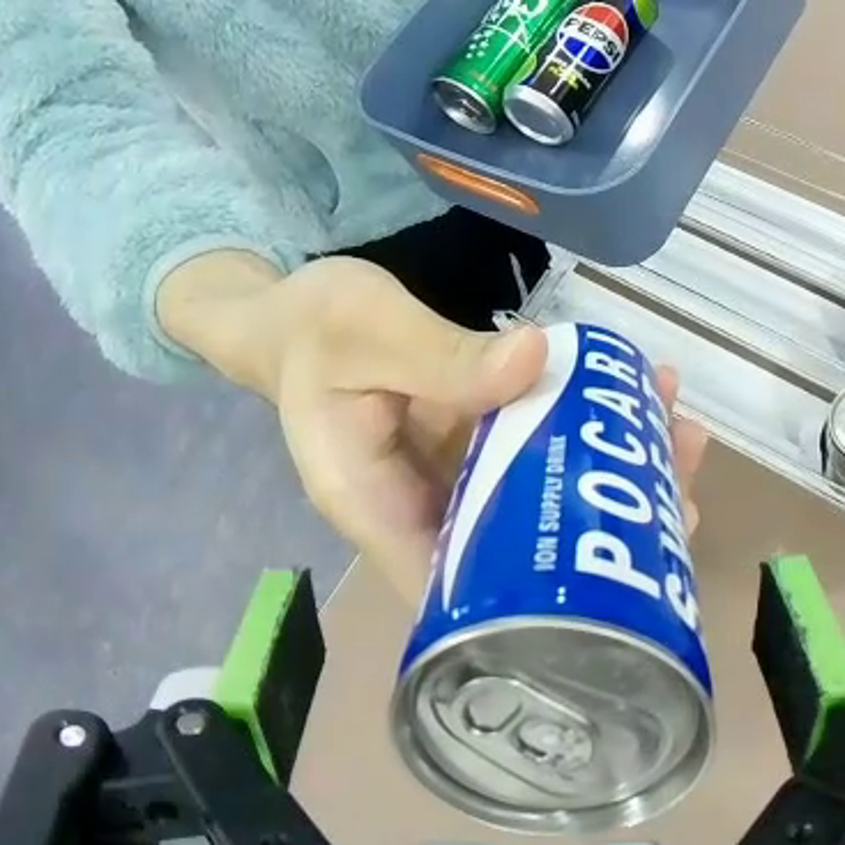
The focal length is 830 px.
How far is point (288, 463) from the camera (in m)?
1.700
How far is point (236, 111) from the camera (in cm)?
53.2
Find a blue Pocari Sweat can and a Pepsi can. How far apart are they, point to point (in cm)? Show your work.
Blue Pocari Sweat can: at (553, 671), depth ~ 11.0 cm
Pepsi can: at (553, 93), depth ~ 47.6 cm
Gap across the image ~ 18.3 cm
Depth gap = 47.6 - 11.0 = 36.6 cm
Distance = sqrt(gap across the image**2 + depth gap**2) = sqrt(18.3**2 + 36.6**2) = 40.9 cm
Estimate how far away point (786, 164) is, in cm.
68.8
